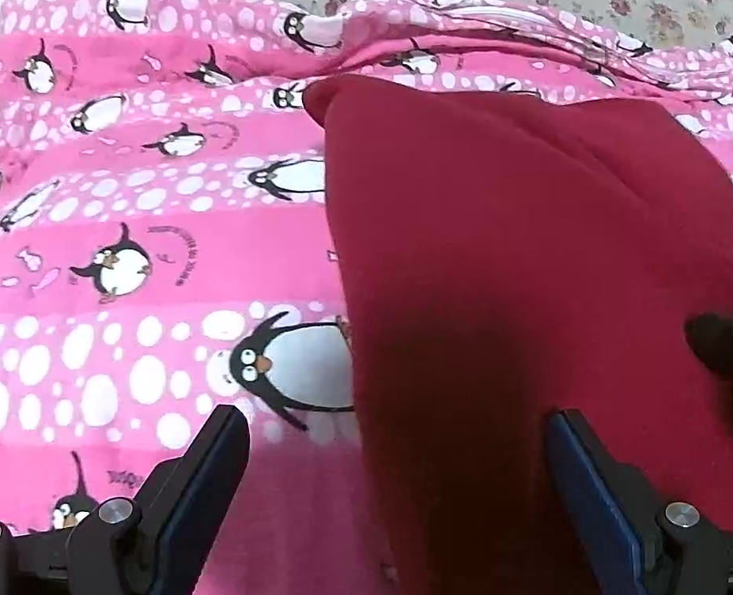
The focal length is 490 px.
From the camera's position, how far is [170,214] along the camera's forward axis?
10.22 inches

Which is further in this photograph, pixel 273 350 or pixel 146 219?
pixel 146 219

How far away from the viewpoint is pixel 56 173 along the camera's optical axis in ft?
0.987

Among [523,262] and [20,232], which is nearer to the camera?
[523,262]

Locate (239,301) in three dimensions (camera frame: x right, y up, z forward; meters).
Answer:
(-0.057, -0.002, 0.213)

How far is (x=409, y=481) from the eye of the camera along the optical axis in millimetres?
126

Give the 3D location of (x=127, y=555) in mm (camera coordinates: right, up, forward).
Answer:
(-41, -43, 66)

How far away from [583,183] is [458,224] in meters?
0.057

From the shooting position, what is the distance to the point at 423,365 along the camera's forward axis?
138mm

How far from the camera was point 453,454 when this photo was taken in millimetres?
126

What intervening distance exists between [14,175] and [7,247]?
130 mm

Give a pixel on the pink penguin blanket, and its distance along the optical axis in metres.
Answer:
(7, 269), 0.231 metres

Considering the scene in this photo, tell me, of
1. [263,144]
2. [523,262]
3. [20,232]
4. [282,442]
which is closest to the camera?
[523,262]

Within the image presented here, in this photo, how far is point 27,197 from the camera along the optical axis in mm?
284

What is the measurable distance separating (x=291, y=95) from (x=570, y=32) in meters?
0.267

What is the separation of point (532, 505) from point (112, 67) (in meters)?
0.480

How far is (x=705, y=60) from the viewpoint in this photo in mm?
403

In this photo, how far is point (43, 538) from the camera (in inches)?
2.66
